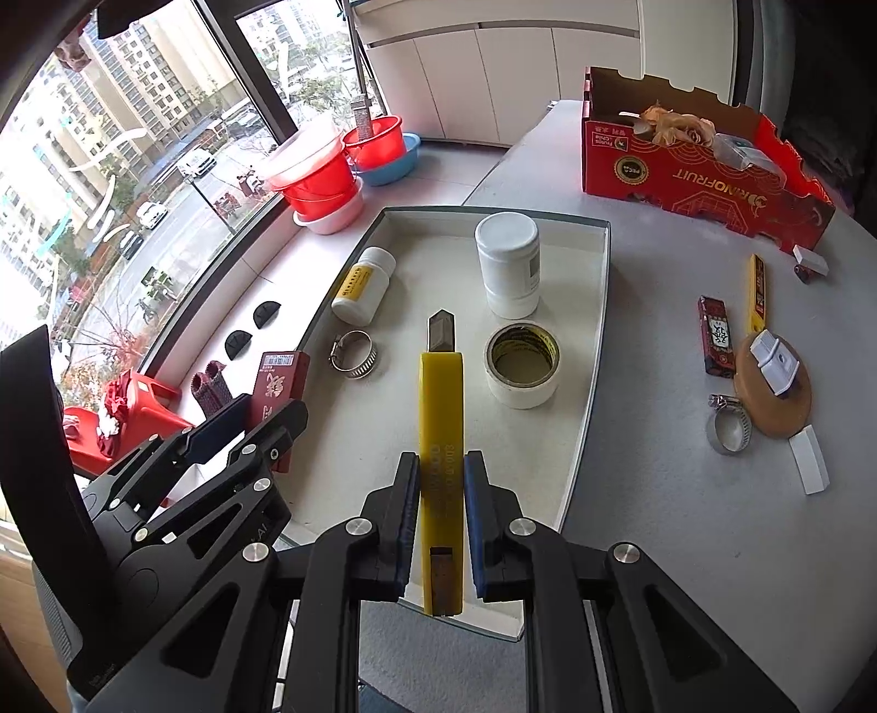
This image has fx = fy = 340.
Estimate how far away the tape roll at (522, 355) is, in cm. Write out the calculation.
Physical size ≈ 5.3 cm
Edge pixels: (522, 322), (522, 408)
Size in pixels = 408 - 322 = 86 px
Distance = focal length × physical size / size in pixels = 340 × 5.3 / 86 = 21.0 cm
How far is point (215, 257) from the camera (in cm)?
115.8
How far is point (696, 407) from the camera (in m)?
0.182
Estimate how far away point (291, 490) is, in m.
0.225
